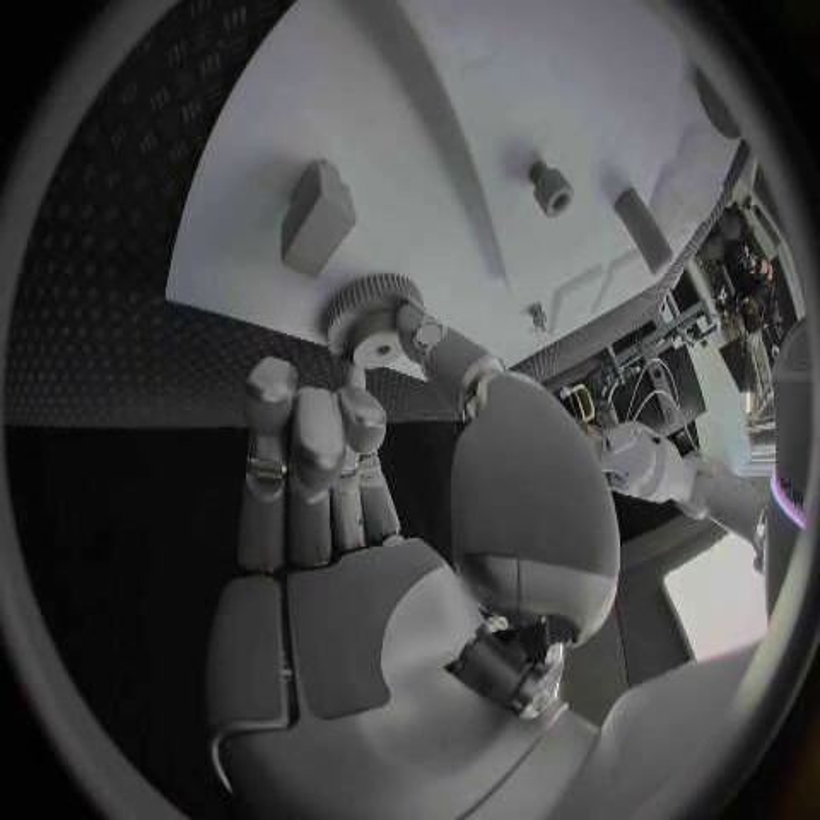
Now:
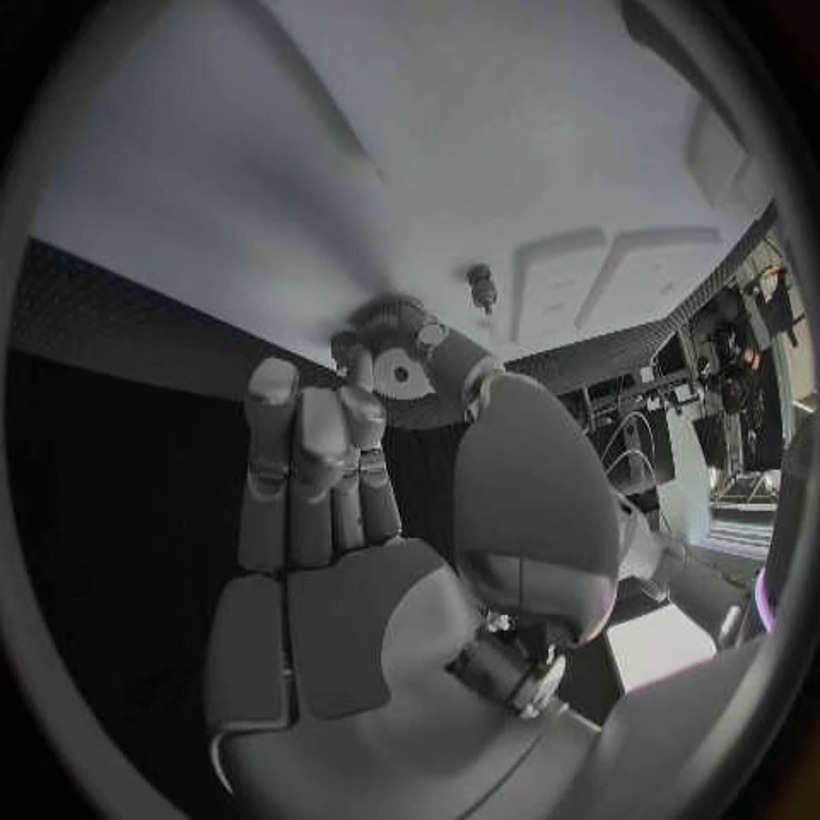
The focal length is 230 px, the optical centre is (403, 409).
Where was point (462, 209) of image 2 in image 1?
[531, 284]
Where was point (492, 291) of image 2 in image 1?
[545, 318]
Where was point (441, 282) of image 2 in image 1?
[514, 317]
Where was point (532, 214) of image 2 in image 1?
[563, 274]
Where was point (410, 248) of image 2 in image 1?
[503, 306]
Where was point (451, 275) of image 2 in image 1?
[520, 312]
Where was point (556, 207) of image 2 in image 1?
[575, 268]
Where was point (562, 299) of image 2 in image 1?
[581, 304]
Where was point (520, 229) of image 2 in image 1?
[557, 282]
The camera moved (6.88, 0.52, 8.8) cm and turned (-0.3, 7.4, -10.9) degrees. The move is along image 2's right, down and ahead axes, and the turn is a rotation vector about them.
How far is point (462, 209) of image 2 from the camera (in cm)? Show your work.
Same point in image 1: (531, 284)
Lens distortion: too large to triangulate
Estimated depth ~ 8.0 cm
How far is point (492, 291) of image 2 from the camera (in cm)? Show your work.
Same point in image 1: (545, 318)
Lens distortion: too large to triangulate
Estimated depth ~ 10.9 cm
